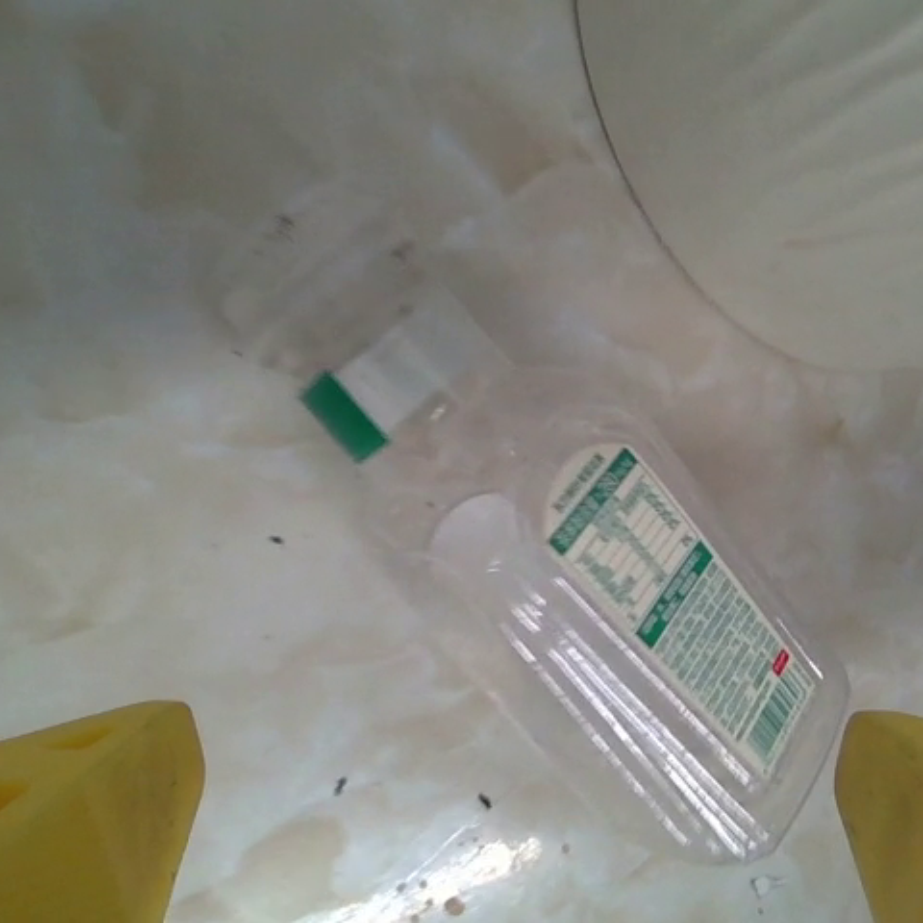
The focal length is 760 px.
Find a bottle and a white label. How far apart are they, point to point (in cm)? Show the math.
Bottle: at (562, 552), depth ≈ 14.3 cm
White label: at (623, 537), depth ≈ 15.0 cm
Gap in the image plane ≈ 1.3 cm
Depth gap = 15.0 - 14.3 = 0.7 cm
Total distance = √(gap in the image plane² + depth gap²) = √(1.3² + 0.7²) = 1.5 cm
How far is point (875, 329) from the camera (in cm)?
20.7
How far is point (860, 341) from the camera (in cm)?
21.5
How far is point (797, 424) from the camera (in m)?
0.26
